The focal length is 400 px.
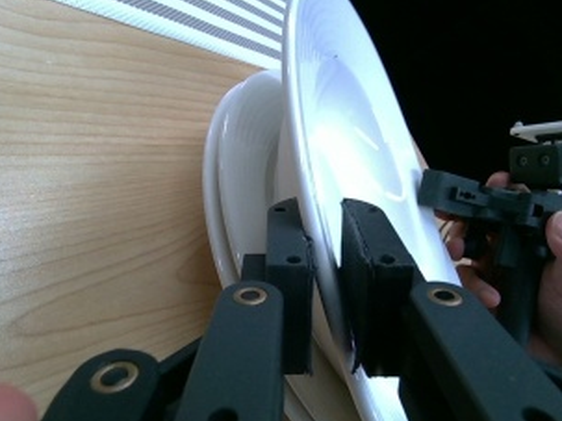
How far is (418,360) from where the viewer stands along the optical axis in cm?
6.9

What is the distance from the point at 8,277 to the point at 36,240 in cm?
1.4

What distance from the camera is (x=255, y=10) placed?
1.114ft

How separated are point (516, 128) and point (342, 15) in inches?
8.19

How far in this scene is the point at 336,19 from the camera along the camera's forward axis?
0.603 feet

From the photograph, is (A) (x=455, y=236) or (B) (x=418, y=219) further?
(A) (x=455, y=236)

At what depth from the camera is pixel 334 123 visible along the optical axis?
19.7 cm

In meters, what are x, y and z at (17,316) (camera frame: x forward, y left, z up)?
(0.112, 0.073, -0.029)

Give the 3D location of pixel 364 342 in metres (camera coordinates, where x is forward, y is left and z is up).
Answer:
(0.079, -0.017, -0.026)

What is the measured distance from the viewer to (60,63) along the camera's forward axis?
161mm

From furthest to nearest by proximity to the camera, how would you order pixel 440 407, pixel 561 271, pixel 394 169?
pixel 561 271, pixel 394 169, pixel 440 407

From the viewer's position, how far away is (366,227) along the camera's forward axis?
0.294 ft

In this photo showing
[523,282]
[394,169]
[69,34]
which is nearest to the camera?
[69,34]

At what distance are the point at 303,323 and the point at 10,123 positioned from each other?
4.76 inches

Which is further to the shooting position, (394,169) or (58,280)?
(394,169)

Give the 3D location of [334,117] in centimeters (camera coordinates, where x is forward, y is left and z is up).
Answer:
(19.7, -2.6, 4.5)

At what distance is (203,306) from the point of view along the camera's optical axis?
0.16m

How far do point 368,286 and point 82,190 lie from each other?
0.11 m

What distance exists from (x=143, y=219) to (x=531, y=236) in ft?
0.80

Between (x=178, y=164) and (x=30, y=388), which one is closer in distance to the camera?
(x=30, y=388)

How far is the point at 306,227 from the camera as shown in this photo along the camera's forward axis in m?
0.09

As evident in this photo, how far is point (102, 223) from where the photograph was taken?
144mm

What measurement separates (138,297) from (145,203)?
0.04m
